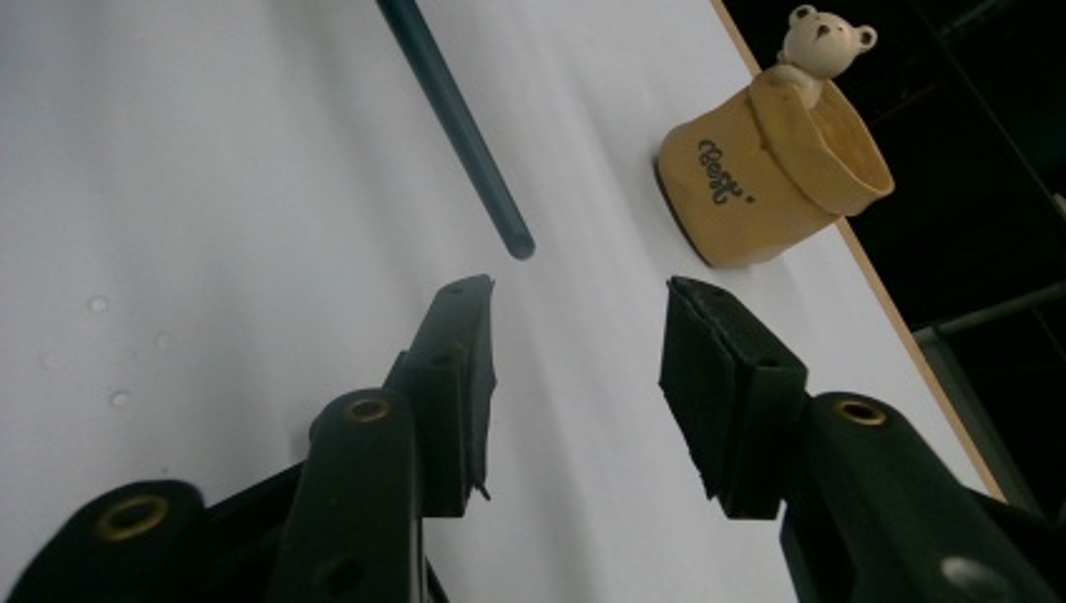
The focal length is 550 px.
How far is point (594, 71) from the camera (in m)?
0.299
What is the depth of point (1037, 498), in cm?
131.2
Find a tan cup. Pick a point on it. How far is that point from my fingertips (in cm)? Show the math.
Where the fingertips would meet: pixel (575, 333), depth: about 11.2 cm
Tan cup: pixel (770, 167), depth: about 23.5 cm
Ahead = object depth - fingertip depth = 23.5 - 11.2 = 12.3 cm
Right of the fingertips: about 9.4 cm
Down from the fingertips: about -6.4 cm
Total distance = sqrt(ahead^2 + right^2 + down^2) = sqrt(12.3^2 + 9.4^2 + (-6.4)^2) = 16.8 cm
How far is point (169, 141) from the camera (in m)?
0.145
